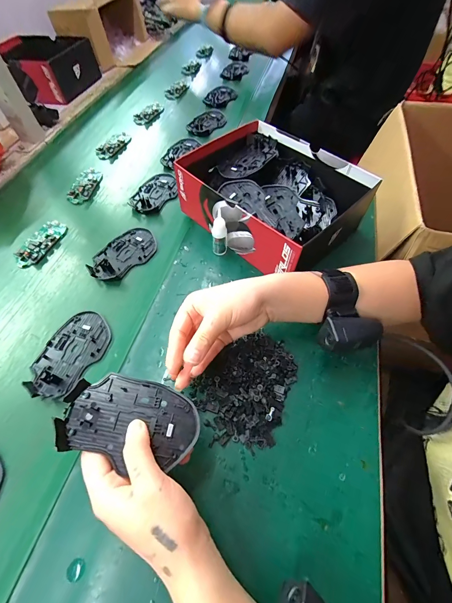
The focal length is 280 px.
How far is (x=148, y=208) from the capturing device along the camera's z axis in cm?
49.2

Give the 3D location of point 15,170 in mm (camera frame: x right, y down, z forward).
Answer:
(-440, -273, 577)

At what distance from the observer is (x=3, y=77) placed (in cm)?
51.6

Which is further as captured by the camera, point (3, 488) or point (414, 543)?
point (414, 543)

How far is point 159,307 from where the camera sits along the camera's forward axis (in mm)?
378

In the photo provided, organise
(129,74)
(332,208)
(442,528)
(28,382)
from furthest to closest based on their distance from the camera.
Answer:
(129,74), (332,208), (28,382), (442,528)

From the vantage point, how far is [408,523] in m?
0.332

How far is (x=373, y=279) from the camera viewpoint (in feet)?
1.074

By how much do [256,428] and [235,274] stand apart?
0.699ft

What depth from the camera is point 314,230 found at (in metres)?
0.408

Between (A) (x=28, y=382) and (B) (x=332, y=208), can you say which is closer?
(A) (x=28, y=382)

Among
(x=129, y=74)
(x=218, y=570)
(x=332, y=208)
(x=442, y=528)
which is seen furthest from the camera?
(x=129, y=74)

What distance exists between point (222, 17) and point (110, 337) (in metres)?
0.844

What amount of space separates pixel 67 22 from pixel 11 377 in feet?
3.201

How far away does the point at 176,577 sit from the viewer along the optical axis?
190mm

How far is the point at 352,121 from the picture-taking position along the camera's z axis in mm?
971

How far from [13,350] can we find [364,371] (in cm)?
43.9

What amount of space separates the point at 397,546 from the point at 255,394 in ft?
0.832

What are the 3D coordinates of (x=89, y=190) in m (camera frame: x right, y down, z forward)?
(-0.256, -0.208, 0.519)

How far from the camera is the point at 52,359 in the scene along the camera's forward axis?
1.134 feet

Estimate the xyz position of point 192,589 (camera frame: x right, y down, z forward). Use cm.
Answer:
(-2.3, 19.5, 18.7)

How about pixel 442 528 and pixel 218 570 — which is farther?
pixel 442 528

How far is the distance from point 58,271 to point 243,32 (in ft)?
2.723
